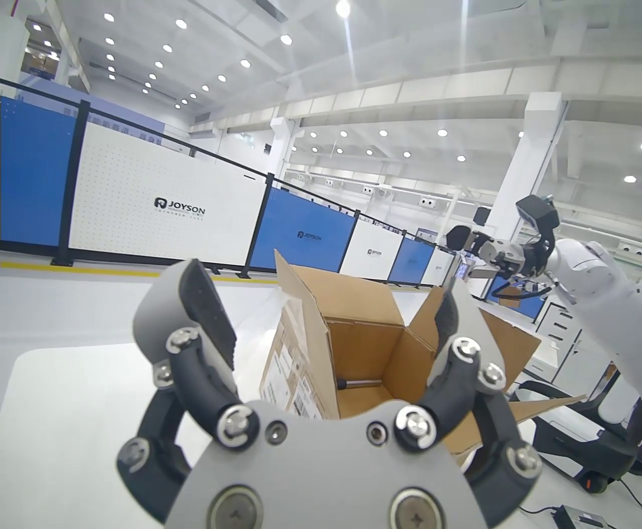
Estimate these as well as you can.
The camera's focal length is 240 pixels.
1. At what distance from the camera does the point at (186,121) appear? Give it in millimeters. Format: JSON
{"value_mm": 11221}
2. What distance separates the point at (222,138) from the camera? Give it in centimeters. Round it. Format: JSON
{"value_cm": 1098}
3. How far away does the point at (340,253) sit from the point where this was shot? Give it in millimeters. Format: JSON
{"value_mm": 3535}
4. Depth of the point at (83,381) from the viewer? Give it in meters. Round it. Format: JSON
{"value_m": 0.34}
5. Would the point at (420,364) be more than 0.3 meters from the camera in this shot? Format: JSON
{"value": true}
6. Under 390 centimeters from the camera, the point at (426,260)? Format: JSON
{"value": false}
